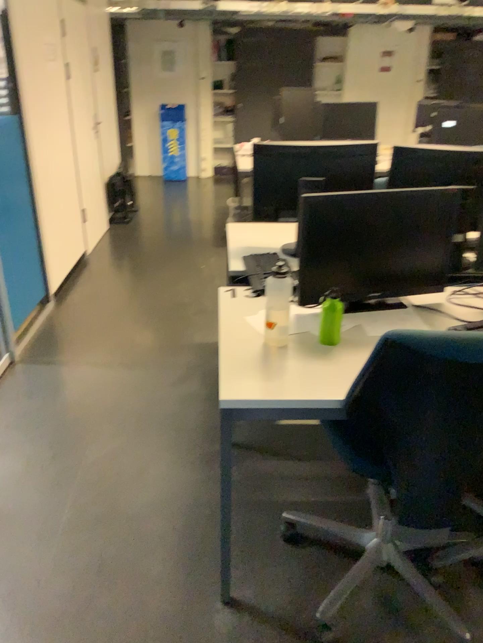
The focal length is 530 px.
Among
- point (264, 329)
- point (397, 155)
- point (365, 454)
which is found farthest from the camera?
point (397, 155)

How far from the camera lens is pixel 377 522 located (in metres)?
1.49

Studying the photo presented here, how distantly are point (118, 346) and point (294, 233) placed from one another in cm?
135

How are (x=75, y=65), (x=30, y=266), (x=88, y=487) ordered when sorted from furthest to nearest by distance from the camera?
(x=75, y=65)
(x=30, y=266)
(x=88, y=487)

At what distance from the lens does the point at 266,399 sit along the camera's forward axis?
1341 mm

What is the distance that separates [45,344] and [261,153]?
1.75 metres

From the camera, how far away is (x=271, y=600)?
1629 mm

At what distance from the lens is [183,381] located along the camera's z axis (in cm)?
283

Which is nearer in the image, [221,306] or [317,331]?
[317,331]

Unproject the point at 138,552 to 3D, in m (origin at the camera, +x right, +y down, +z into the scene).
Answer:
(-0.34, 0.80, 1.80)

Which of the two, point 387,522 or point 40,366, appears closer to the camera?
point 387,522

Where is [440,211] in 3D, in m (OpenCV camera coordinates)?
(0.68, -0.36, 1.83)

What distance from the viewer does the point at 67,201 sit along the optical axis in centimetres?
418

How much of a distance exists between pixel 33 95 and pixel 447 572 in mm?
3406

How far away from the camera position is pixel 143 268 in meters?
4.47

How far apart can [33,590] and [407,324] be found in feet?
4.87

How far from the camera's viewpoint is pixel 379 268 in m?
1.86

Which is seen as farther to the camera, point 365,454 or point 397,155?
point 397,155

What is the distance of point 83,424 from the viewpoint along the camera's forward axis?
2461 mm

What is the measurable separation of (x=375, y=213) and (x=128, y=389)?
1590mm

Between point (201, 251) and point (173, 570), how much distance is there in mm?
3508

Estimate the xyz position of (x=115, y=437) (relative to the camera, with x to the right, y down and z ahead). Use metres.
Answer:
(-0.56, 0.55, 2.38)

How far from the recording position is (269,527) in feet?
6.23
